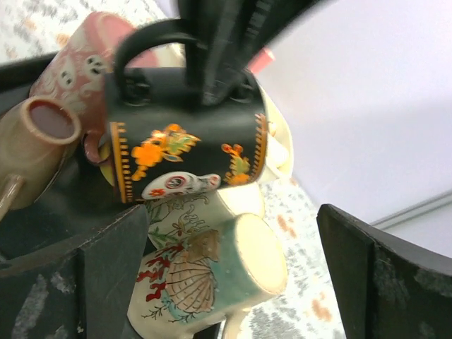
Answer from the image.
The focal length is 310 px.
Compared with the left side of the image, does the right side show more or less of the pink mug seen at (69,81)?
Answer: less
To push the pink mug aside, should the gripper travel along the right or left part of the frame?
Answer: left
